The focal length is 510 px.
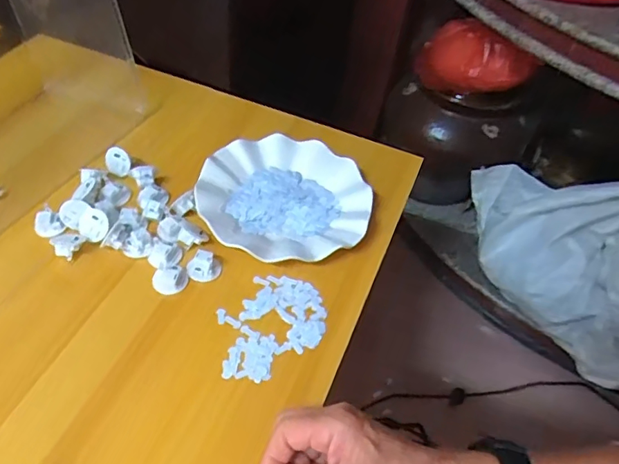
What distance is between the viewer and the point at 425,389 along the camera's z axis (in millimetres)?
1000

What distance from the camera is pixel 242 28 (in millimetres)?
1267

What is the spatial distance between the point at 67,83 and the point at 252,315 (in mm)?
421

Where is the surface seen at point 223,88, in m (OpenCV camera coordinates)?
(-0.122, -0.203, 0.729)

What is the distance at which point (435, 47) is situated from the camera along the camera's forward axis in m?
1.081

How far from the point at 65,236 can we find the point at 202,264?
0.137 metres

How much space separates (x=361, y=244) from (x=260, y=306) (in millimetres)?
127

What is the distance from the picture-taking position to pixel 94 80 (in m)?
0.662

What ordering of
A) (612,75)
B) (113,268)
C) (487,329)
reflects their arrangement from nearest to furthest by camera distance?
(113,268) → (612,75) → (487,329)

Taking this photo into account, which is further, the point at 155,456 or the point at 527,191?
the point at 527,191

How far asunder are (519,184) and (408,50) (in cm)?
38.7

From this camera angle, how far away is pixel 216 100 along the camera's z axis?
0.711 metres

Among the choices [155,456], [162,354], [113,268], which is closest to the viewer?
[155,456]

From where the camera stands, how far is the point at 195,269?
0.488 metres

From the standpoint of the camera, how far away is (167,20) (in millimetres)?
682

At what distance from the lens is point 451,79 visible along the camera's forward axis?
1.041m

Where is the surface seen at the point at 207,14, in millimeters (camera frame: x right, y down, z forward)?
(-131, -276, 657)

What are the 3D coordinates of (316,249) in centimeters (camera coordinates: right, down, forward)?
(0.6, 1.8, 52.2)

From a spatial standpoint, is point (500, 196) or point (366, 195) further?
point (500, 196)

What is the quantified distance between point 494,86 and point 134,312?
82.2cm

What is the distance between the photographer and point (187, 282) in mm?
483

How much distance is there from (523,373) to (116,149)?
2.949 ft

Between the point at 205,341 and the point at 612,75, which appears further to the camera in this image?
the point at 612,75
